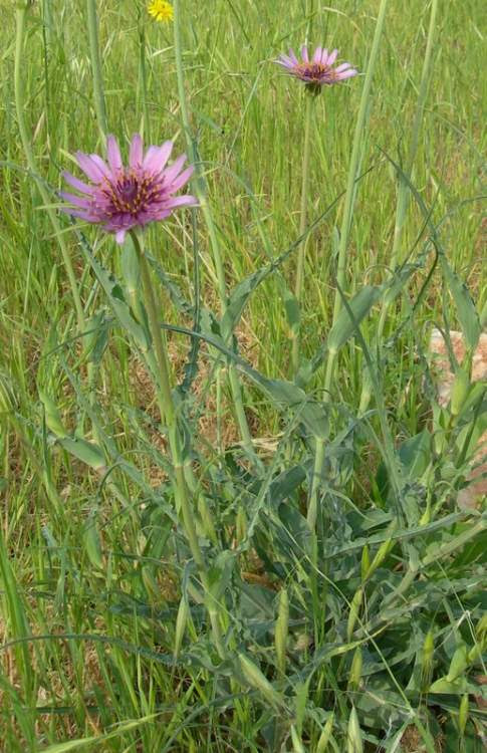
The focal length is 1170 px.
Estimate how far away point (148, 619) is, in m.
0.543
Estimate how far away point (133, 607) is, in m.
0.518
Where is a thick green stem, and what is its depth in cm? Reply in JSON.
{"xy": [176, 436], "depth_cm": 45.0}
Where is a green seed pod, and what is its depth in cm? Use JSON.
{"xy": [282, 631], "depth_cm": 49.2}
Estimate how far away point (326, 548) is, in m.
0.558
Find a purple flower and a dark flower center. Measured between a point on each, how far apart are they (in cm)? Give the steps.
Purple flower: pixel (128, 187), depth ≈ 45.5 cm
Dark flower center: pixel (132, 193), depth ≈ 44.9 cm
Offset across the image ≈ 0.4 cm
Depth offset = 45.5 - 44.9 = 0.6 cm
Straight-line distance = √(offset across the image² + depth offset²) = √(0.4² + 0.6²) = 0.7 cm
